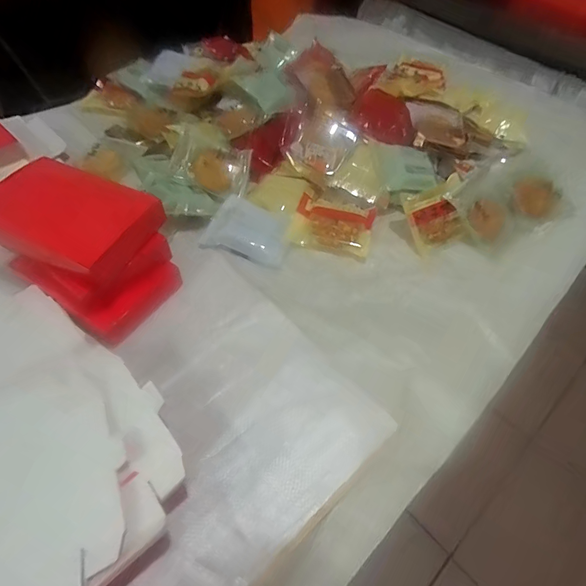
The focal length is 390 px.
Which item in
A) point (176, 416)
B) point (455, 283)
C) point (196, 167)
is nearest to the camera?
point (176, 416)

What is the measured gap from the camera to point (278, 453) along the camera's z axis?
0.430 meters

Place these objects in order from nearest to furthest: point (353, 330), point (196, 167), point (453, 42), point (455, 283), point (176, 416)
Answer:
point (176, 416)
point (353, 330)
point (455, 283)
point (196, 167)
point (453, 42)

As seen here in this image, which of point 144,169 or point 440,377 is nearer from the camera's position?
point 440,377

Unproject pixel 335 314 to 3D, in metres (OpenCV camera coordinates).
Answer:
(0.059, 0.030, 0.540)

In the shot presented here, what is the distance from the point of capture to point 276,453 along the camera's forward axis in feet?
1.411

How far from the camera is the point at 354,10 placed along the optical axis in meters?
1.582

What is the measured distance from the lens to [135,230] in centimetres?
47.6

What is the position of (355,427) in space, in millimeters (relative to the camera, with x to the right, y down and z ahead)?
(72, 154, 450)

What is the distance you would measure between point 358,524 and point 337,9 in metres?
1.804

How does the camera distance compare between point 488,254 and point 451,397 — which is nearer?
point 451,397

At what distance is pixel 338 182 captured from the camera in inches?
26.37

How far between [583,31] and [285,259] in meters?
1.526

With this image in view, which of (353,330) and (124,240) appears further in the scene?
(353,330)

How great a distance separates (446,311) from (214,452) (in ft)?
1.181

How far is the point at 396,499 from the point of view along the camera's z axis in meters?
0.417

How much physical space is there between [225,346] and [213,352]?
17 mm

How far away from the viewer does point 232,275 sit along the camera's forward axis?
0.577 meters

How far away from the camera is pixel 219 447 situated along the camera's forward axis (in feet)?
1.427

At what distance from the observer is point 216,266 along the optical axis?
58.6cm

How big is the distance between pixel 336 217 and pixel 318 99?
0.255 metres

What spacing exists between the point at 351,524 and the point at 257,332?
245 millimetres

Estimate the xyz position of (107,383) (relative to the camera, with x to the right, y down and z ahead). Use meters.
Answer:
(-0.196, 0.095, 0.413)
